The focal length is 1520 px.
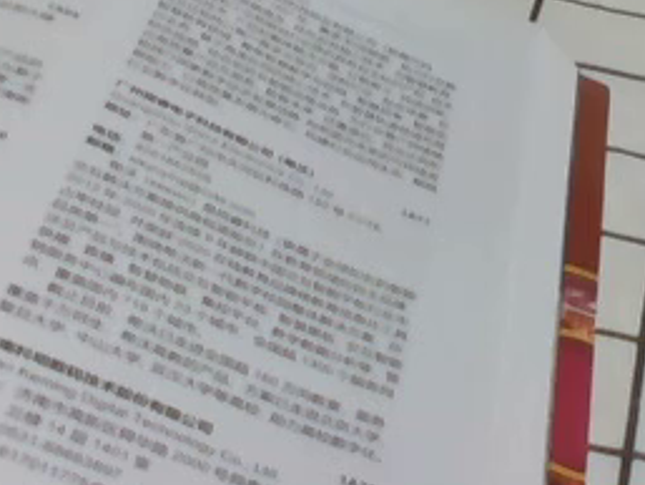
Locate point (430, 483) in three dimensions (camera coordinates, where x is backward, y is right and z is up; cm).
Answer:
(-30.1, 2.1, -4.8)

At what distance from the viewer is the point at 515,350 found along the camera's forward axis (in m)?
0.337

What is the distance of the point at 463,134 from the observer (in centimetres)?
40.2

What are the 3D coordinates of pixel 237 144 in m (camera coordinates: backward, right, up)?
(-0.349, -0.019, 0.022)

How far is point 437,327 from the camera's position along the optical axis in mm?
340

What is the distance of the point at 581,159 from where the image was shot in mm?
401

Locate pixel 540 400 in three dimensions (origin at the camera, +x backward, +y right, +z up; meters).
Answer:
(-0.325, 0.047, -0.034)

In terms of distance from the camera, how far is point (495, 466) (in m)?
0.307

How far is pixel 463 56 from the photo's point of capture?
1.417ft

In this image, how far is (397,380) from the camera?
323mm

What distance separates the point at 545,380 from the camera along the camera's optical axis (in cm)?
33.0

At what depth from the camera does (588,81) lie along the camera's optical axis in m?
0.433

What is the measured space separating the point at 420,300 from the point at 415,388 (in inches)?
1.13
